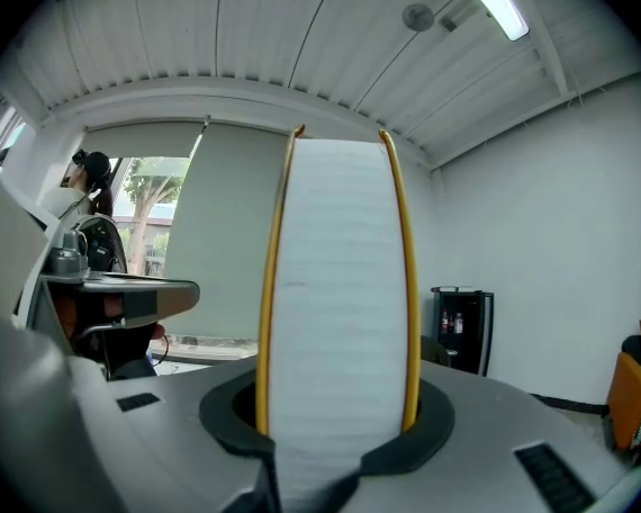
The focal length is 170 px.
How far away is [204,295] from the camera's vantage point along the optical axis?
1.087 meters

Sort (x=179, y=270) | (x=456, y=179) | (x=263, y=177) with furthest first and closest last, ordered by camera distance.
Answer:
(x=456, y=179), (x=263, y=177), (x=179, y=270)

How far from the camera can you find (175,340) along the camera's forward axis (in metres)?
1.123

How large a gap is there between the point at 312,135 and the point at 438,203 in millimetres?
1779

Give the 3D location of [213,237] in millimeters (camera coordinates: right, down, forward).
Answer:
(-816, -148, 1170)

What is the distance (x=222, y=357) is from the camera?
116.0 cm

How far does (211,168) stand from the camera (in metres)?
1.221

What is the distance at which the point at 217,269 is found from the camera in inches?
45.37

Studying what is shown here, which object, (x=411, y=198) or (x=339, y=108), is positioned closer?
(x=339, y=108)

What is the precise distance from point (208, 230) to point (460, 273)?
8.381 ft

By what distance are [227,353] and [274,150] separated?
1.890m

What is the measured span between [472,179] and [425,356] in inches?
80.47

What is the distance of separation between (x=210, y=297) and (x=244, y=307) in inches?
10.33

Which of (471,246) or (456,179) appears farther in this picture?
(456,179)

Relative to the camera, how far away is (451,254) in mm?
1744

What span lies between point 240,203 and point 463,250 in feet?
7.759

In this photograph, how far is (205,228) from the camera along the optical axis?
115.5 cm

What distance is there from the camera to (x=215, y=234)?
1.180 meters

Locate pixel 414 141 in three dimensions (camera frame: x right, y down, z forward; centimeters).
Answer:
(119.6, -151.3, 178.9)

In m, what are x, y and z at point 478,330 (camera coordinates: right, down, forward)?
(1.372, 0.625, 1.050)

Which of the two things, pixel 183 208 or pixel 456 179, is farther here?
pixel 456 179

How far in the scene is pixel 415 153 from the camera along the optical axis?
1.823 metres

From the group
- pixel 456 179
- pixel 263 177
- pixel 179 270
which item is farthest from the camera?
pixel 456 179
